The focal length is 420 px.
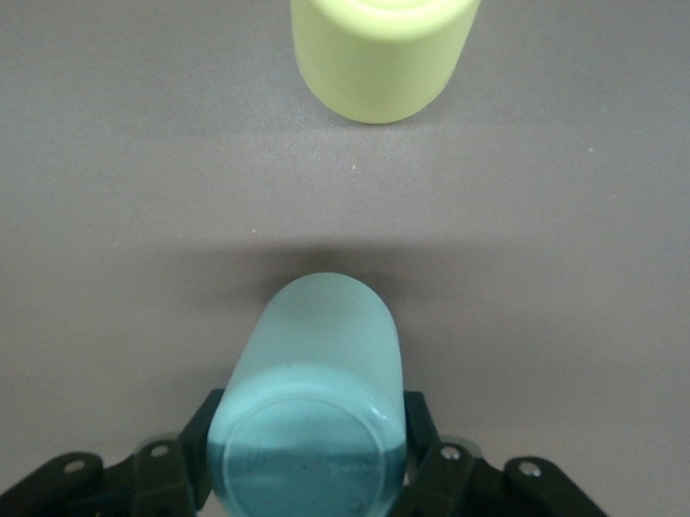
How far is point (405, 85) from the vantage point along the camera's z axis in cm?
15.0

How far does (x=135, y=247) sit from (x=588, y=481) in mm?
264

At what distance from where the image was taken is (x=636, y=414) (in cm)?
21.4

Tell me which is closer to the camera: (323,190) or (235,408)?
(235,408)

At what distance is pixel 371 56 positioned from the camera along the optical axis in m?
0.127

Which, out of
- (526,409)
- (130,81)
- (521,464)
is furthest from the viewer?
(526,409)

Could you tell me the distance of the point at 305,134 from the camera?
196 mm

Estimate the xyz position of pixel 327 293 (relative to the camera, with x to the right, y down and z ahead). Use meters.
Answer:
(-0.008, 0.014, 0.173)

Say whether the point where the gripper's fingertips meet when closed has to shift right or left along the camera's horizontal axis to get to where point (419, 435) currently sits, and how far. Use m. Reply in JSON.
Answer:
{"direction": "right", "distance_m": 0.032}

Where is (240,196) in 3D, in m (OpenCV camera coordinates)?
(-0.051, -0.031, 0.200)

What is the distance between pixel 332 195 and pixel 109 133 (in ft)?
0.360

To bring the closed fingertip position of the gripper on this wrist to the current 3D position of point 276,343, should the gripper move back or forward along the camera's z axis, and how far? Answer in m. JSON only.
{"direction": "back", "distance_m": 0.035}

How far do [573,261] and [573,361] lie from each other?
0.169 feet

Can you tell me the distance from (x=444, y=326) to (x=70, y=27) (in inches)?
8.87

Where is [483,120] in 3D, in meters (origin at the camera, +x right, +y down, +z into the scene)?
(0.063, -0.066, 0.194)

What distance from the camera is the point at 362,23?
4.45 inches

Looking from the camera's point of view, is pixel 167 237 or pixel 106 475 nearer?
pixel 106 475

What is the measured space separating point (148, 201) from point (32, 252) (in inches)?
2.53

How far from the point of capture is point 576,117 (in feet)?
0.635

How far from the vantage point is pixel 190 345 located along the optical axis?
0.691 ft

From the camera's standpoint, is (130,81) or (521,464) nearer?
(521,464)

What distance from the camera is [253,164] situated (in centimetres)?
19.8

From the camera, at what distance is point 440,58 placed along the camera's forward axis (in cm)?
14.0

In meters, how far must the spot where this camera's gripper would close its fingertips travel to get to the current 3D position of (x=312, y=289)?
0.050

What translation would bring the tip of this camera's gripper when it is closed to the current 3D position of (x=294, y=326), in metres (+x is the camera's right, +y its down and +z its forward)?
(-0.007, -0.038, -0.025)

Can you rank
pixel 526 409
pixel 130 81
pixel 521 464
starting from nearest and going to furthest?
1. pixel 521 464
2. pixel 130 81
3. pixel 526 409

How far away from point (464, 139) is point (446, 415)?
138mm
